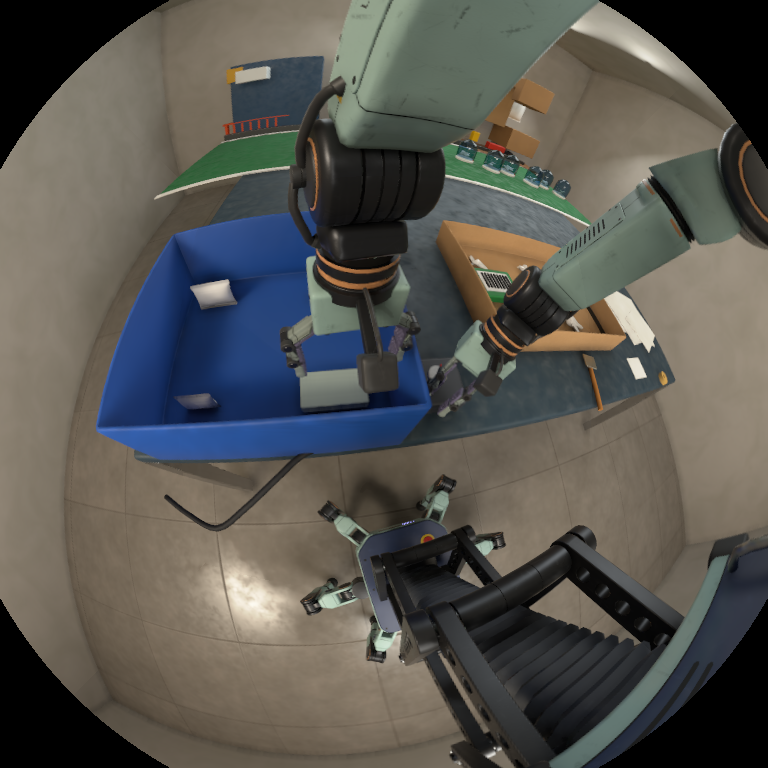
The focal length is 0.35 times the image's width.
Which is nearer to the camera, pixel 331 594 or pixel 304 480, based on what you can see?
pixel 331 594

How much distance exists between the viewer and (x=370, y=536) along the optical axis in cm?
74.9

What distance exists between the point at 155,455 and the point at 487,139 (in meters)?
4.12

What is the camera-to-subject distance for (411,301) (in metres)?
0.62

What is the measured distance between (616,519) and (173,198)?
520.0 cm

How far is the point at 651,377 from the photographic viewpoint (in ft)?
2.34

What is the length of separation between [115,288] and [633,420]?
4.53m

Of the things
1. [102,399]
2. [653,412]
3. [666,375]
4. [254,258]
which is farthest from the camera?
[653,412]

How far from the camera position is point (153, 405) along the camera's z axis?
36.8cm

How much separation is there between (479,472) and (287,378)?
105.7cm

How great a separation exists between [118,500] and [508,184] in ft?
10.19

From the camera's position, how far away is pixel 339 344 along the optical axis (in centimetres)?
53.1

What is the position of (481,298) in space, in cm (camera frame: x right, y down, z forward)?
(23.0, -20.1, 57.3)

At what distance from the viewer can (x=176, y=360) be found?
0.46m

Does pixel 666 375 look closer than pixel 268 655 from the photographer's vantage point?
No

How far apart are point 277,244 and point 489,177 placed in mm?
1691

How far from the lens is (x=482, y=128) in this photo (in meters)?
2.03

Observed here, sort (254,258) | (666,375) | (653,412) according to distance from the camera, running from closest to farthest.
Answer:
1. (254,258)
2. (666,375)
3. (653,412)

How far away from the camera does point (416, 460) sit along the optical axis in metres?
1.18

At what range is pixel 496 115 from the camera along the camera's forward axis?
5.097 ft

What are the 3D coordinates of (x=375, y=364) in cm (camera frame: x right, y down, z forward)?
(-0.5, -1.2, 16.4)

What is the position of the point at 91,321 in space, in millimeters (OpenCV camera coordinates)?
(-2199, -470, 1065)

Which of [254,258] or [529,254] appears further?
[529,254]
